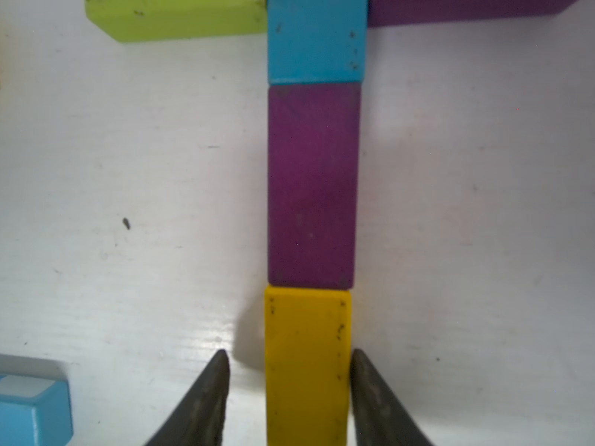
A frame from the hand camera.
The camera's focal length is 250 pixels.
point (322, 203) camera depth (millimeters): 80
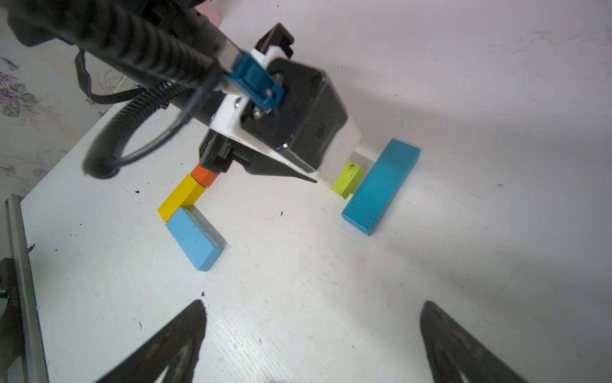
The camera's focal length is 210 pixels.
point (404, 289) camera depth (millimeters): 172
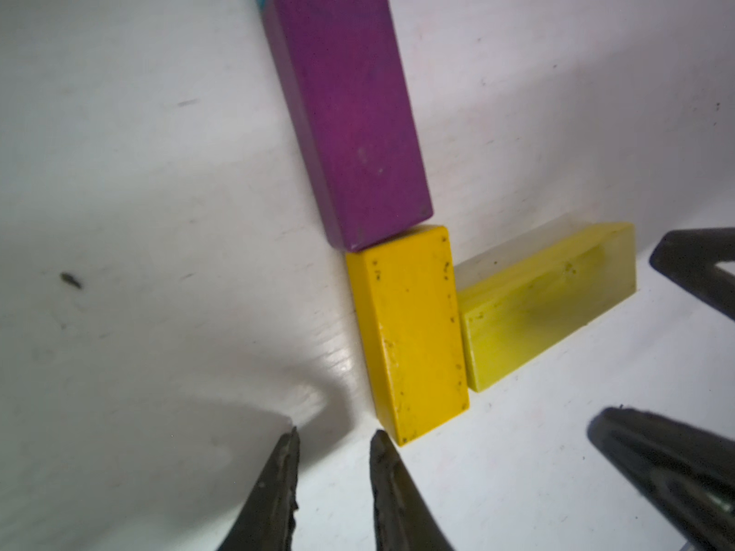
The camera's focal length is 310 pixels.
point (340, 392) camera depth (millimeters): 99
